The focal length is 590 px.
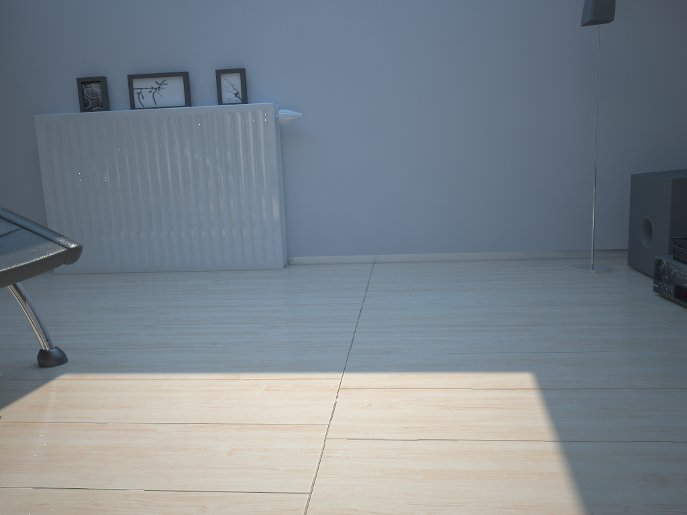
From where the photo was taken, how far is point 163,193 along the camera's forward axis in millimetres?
2921

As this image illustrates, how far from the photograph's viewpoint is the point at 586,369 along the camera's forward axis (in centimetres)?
145

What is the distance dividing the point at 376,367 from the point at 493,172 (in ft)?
5.37

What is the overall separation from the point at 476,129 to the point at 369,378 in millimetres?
1751

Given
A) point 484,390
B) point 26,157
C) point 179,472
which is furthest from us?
point 26,157

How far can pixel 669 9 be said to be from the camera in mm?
2666

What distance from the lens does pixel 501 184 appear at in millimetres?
2872

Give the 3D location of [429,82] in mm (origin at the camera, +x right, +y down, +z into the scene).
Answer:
(406, -829, 2824)

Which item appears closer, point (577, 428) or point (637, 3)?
point (577, 428)

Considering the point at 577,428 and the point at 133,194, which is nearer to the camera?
the point at 577,428

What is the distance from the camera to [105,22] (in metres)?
2.93

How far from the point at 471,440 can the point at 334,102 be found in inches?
82.4

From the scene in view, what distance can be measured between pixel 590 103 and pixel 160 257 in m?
2.20

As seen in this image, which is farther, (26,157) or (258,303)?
(26,157)

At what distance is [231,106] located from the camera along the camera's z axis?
9.22 feet

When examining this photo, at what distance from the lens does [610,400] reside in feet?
4.18

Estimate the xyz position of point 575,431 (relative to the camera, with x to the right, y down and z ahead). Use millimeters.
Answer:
(446, 334, 1142)

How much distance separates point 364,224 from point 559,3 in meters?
1.35

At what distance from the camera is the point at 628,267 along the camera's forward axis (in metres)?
2.64

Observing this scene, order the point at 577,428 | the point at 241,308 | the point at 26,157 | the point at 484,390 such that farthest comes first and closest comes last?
1. the point at 26,157
2. the point at 241,308
3. the point at 484,390
4. the point at 577,428

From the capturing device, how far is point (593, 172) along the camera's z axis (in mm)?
2819

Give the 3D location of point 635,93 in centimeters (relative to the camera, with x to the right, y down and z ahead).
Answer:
(134, -76, 274)

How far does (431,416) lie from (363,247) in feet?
5.91
